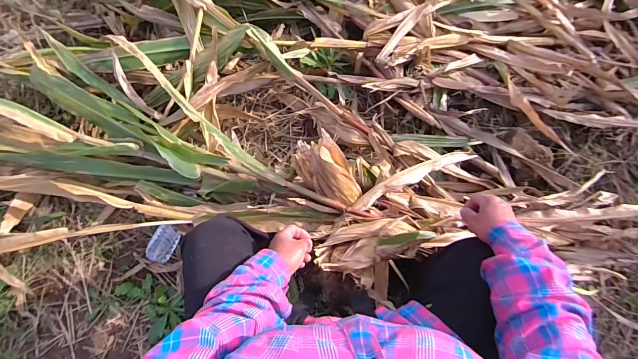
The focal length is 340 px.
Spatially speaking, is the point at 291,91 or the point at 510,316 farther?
the point at 291,91

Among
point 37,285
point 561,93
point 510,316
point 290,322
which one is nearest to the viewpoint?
point 510,316

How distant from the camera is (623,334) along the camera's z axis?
2.851 ft

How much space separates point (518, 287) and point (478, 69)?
0.840m

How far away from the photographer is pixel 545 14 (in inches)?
41.43

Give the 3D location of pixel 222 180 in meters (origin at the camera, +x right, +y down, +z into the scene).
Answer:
(-0.229, 0.002, 0.800)

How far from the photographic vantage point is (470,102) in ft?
3.430

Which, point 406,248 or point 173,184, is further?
point 173,184

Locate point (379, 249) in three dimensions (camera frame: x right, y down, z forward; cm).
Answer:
(11.3, 13.2, 63.5)

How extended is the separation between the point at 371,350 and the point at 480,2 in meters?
1.140

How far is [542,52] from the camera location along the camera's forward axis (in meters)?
1.011

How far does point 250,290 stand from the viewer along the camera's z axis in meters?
0.461

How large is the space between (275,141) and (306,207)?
33.2 centimetres

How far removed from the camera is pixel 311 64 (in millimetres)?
1032

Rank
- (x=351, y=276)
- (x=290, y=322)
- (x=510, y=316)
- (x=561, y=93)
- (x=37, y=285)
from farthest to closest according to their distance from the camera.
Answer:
(x=561, y=93)
(x=37, y=285)
(x=351, y=276)
(x=290, y=322)
(x=510, y=316)

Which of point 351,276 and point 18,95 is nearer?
point 351,276

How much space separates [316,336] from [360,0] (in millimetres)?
1028

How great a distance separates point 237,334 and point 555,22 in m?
1.245

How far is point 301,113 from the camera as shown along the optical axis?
1003 mm

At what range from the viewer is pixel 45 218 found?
35.18 inches

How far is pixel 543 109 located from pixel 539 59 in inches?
6.04

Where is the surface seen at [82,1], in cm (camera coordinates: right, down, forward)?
(-80.8, -60.7, 115.2)

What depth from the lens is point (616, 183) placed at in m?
0.920
